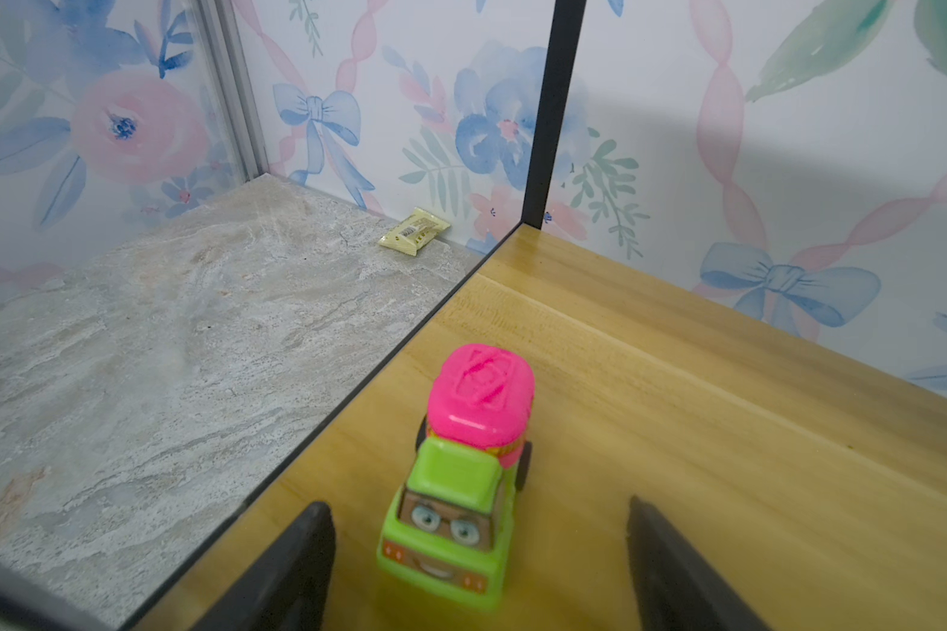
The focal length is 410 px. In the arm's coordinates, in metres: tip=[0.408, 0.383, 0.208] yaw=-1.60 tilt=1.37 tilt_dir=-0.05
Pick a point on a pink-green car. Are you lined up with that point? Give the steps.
Pink-green car: pixel (461, 476)
Where the gripper would land if it went straight down: (476, 525)
Gap right in the picture ≈ -0.004 m
Gap up in the picture ≈ 0.004 m
Picture right, in the arm's axes = (cos(yaw), sin(yaw)) = (cos(-1.60), sin(-1.60)) = (-0.029, -1.000)
Picture up, in the arm's axes = (-sin(yaw), cos(yaw)) = (1.000, -0.029)
Move = gap right × picture right + gap up × picture up = -0.004 × (-0.029, -1.000) + 0.004 × (1.000, -0.029) = (0.004, 0.004) m
New position = tip + move = (0.408, 0.383) + (0.004, 0.004) = (0.412, 0.387) m
Length of the move = √(0.004² + 0.004²) = 0.006 m
Lined up (within 0.02 m)? 0.006 < 0.02, so yes
